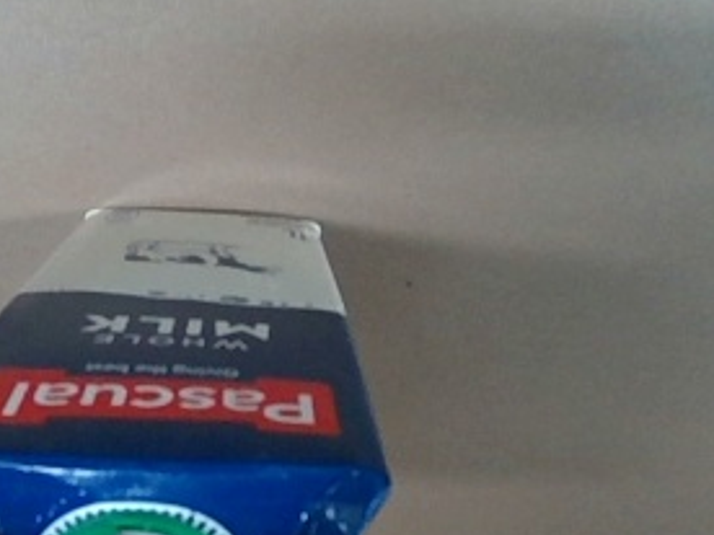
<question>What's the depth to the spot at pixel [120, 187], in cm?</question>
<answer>30.7 centimetres</answer>
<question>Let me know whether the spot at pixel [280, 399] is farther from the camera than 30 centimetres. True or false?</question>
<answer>false</answer>
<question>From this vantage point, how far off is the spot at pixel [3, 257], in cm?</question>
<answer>30.8 centimetres</answer>
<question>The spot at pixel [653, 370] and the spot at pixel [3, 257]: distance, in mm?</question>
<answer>214 millimetres</answer>
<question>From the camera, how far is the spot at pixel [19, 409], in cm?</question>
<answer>14.2 centimetres</answer>
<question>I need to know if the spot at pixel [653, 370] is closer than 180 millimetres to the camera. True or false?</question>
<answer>false</answer>
